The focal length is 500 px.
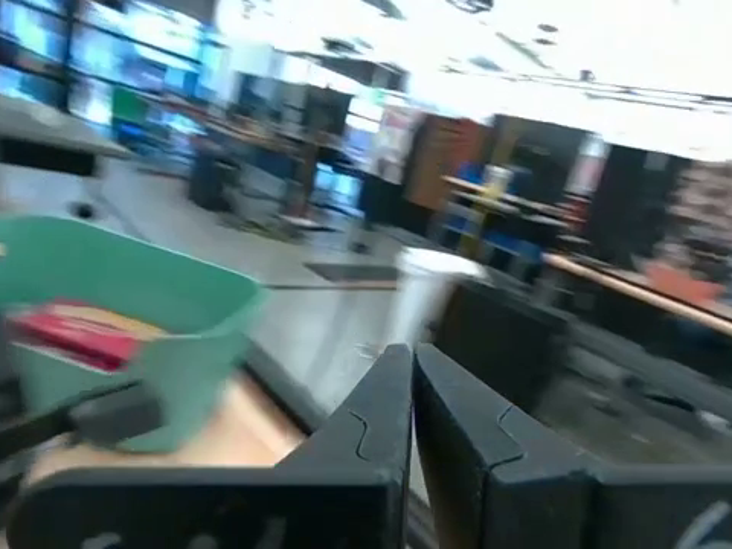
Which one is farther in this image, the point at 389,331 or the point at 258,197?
the point at 258,197

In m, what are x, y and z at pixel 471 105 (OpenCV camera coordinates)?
(0.982, -1.561, 4.570)

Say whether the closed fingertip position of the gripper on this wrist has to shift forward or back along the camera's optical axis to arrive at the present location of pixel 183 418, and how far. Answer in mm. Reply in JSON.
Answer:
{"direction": "forward", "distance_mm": 305}

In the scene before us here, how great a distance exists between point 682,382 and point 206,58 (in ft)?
15.095

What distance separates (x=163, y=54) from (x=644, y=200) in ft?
14.034

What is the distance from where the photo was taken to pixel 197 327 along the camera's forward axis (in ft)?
1.769

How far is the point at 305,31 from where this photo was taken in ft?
15.838

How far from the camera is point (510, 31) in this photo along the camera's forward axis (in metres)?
4.328

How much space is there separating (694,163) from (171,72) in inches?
172.62

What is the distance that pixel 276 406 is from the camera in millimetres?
529

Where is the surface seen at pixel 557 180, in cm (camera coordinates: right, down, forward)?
(113.2, -55.4, 291.0)

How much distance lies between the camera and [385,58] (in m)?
4.750

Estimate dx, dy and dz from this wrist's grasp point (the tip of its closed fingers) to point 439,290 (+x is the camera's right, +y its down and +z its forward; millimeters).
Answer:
(368, 64, 2429)

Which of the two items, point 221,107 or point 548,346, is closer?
point 548,346

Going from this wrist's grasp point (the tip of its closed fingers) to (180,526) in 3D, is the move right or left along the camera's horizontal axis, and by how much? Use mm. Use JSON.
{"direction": "left", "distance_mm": 24}

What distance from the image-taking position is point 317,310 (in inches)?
123.23

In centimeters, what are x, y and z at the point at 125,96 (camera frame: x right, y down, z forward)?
(-226.5, -167.5, 464.5)

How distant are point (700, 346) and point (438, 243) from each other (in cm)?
275.8

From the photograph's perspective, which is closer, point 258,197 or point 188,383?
point 188,383

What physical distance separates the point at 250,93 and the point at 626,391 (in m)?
4.004

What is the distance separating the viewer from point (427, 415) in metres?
0.087

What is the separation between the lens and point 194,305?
0.537 m

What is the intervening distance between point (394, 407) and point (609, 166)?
12.537 ft

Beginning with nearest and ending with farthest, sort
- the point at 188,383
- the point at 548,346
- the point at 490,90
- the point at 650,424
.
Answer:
the point at 188,383 < the point at 548,346 < the point at 650,424 < the point at 490,90

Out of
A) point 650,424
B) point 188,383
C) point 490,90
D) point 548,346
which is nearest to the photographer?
point 188,383

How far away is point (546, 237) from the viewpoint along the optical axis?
2.839 meters

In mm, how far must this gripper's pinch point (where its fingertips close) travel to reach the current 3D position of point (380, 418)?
40
